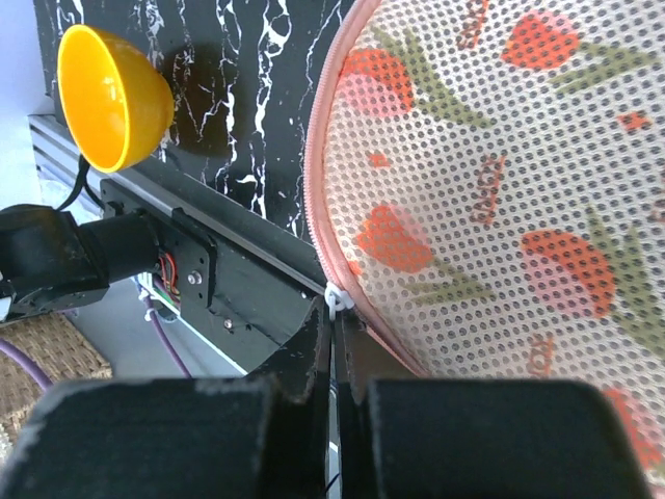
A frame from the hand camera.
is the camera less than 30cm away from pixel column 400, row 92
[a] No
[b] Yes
[b] Yes
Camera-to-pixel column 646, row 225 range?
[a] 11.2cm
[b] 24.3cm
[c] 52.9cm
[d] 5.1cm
[a] 11.2cm
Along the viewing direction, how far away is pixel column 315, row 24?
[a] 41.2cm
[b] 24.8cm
[b] 24.8cm
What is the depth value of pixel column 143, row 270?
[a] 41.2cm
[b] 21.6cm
[a] 41.2cm
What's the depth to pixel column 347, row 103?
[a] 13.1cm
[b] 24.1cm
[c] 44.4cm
[a] 13.1cm
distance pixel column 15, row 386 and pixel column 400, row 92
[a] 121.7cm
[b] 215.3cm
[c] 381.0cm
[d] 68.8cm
[d] 68.8cm
